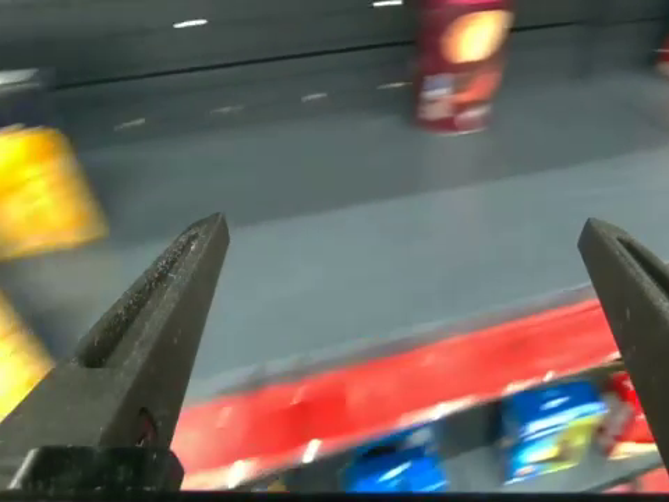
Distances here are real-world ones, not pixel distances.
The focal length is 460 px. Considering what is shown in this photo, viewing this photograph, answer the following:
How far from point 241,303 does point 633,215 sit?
0.275 metres

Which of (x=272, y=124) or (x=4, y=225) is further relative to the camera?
(x=272, y=124)

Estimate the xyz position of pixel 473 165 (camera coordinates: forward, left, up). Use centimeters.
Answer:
(36.5, -11.2, 6.9)

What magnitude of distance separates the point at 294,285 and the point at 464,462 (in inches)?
17.18

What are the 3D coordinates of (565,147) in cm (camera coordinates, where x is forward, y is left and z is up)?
(37.9, -19.7, 8.9)

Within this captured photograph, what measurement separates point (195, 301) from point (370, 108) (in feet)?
1.246

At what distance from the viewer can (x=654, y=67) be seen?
49.8cm

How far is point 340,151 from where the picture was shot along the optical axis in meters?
0.388

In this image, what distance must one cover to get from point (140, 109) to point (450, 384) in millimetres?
362

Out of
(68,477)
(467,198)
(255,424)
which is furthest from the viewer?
(467,198)

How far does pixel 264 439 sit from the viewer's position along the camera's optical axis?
0.773 ft

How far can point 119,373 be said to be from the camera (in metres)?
0.076

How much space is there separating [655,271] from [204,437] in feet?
0.708

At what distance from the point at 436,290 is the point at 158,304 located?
0.656 ft

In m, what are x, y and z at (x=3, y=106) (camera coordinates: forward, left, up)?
(0.264, 0.181, 0.079)

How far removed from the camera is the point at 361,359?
0.245 metres

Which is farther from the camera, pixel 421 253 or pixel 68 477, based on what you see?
pixel 421 253

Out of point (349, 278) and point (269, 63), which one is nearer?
point (349, 278)

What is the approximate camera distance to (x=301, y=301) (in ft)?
0.878

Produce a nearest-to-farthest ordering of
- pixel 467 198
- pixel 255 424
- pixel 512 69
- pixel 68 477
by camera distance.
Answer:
1. pixel 68 477
2. pixel 255 424
3. pixel 467 198
4. pixel 512 69

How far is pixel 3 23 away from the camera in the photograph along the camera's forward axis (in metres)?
0.366

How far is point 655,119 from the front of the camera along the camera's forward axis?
41.3cm

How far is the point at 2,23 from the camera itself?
0.366 meters
